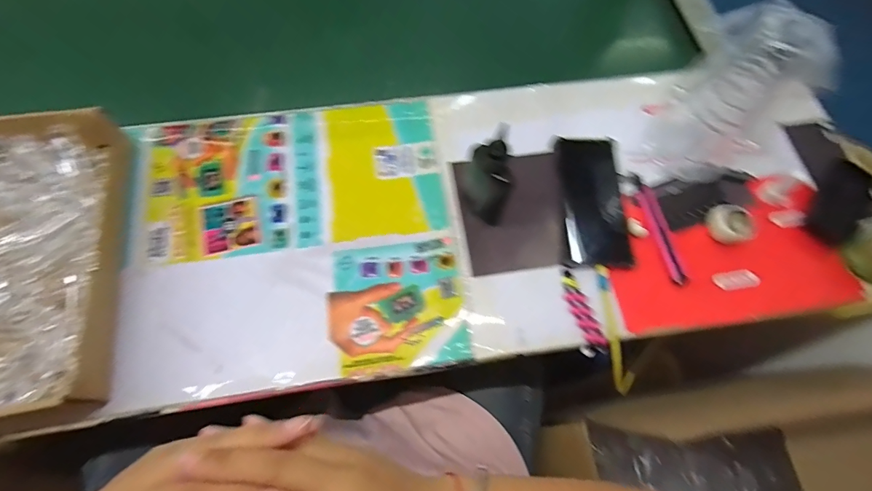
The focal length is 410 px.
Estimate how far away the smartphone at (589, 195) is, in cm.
47.7
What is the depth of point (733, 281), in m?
0.446
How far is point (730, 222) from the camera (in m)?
0.446
